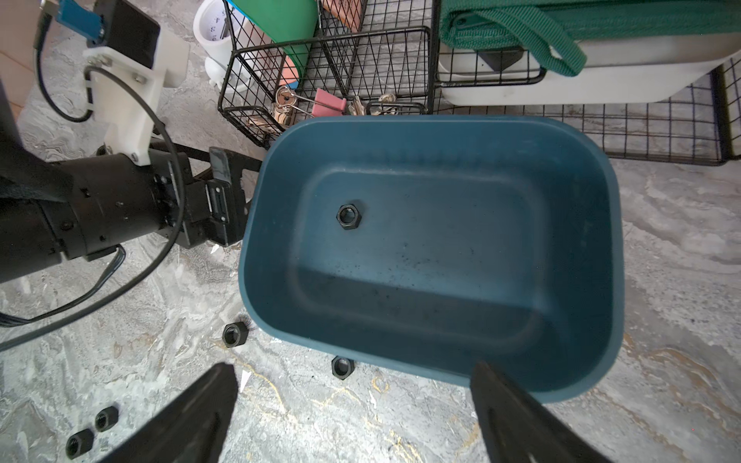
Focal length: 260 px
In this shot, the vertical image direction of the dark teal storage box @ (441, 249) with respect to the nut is up.
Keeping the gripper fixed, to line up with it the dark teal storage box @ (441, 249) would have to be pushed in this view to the left.
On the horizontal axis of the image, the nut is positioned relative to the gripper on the left.
